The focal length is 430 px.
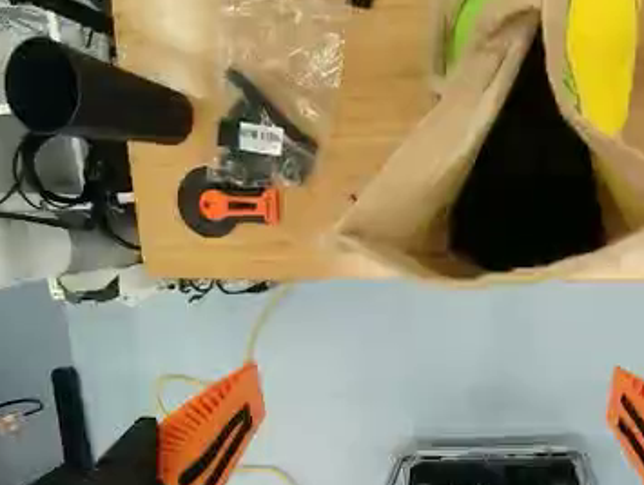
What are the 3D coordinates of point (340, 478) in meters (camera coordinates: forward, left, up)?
(1.339, -0.053, -0.747)

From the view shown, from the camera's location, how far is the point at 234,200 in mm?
591

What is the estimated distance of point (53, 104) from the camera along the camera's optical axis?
531 mm

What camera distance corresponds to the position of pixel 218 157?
0.599m

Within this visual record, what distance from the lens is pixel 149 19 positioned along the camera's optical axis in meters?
0.625

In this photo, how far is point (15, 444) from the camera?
5.885 ft

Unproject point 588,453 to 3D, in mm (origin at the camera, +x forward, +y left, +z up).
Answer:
(1051, -748, -602)

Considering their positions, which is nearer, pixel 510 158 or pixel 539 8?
pixel 539 8

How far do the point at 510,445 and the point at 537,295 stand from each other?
0.461 metres

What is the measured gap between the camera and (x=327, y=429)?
1.341 metres

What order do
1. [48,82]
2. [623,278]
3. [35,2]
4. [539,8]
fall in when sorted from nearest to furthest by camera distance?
1. [539,8]
2. [623,278]
3. [48,82]
4. [35,2]

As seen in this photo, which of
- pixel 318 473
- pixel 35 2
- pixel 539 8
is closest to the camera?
pixel 539 8

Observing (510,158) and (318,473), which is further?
(318,473)

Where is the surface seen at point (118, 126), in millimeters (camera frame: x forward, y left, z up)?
(524, 201, 117)

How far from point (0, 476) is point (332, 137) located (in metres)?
2.016

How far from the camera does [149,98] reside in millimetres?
551

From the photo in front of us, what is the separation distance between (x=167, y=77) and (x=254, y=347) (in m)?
0.943

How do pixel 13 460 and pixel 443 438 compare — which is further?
pixel 13 460

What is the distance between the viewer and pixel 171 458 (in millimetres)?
100

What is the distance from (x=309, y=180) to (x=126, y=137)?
0.646 ft

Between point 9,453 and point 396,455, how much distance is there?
143.9 centimetres

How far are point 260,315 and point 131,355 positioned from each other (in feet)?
1.563

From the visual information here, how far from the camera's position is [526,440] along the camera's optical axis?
111.5 cm
